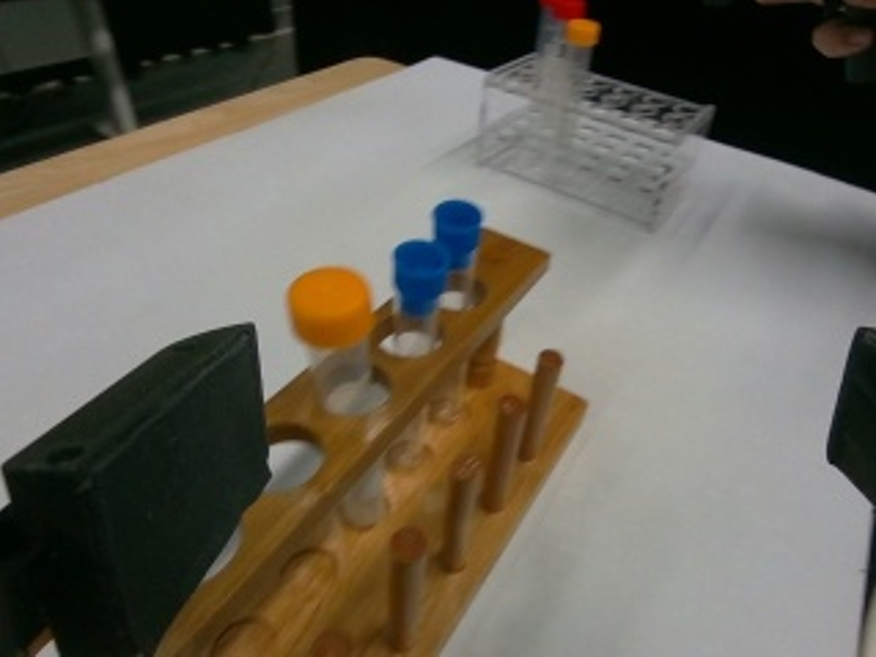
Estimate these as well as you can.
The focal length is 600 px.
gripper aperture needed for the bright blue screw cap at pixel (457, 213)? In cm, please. Somewhere near 1.4 cm.
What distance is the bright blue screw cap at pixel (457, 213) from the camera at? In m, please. That's 0.193 m.
